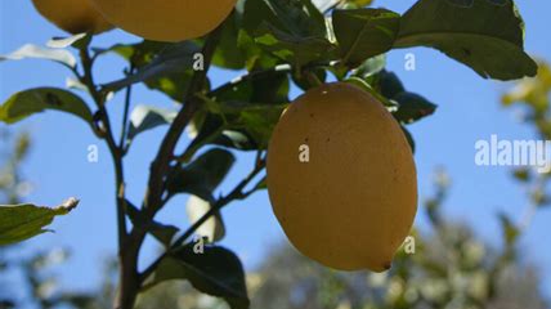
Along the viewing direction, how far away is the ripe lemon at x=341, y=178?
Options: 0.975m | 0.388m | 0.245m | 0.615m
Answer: 0.615m
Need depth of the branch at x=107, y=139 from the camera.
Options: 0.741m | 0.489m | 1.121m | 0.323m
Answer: 0.741m
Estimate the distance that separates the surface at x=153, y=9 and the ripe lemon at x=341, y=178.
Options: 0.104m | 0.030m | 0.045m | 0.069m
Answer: 0.104m
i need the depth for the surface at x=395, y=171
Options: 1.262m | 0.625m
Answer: 0.625m
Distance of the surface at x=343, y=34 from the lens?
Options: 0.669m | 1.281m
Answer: 0.669m
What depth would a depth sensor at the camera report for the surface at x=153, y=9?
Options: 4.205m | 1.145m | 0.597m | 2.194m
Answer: 0.597m
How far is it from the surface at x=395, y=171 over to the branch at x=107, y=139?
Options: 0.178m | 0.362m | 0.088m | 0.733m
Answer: 0.178m
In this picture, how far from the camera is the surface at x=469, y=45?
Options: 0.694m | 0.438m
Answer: 0.694m
